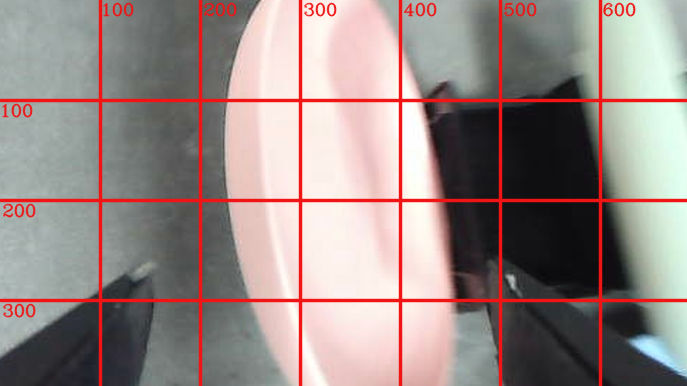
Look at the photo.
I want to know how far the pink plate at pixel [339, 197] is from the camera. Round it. 0.30 meters
